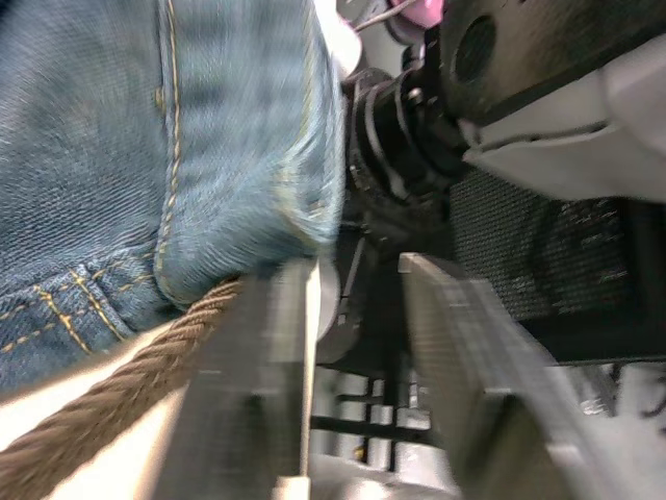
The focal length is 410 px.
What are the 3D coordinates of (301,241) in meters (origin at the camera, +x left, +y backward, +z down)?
(0.006, -0.082, -0.002)

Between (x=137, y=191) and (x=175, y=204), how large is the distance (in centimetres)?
1.1

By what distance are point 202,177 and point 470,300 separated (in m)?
0.073

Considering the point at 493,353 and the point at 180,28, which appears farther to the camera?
the point at 180,28

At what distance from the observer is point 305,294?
75 mm

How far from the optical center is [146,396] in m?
0.077

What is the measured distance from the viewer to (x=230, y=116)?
11.5cm

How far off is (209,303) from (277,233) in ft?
0.063

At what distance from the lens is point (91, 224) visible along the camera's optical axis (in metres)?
0.097

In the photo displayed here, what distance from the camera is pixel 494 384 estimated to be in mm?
60

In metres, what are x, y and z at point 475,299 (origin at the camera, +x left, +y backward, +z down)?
(-0.026, -0.075, 0.009)

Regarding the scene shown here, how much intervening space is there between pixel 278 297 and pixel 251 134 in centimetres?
5.6

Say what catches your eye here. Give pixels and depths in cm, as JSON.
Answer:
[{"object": "braid", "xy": [114, 406], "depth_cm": 7.4}]

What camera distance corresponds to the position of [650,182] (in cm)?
12.7

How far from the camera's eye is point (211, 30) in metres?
0.118

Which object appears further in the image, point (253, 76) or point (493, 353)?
point (253, 76)

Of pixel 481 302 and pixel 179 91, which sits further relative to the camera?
pixel 179 91

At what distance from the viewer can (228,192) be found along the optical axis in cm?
9.8
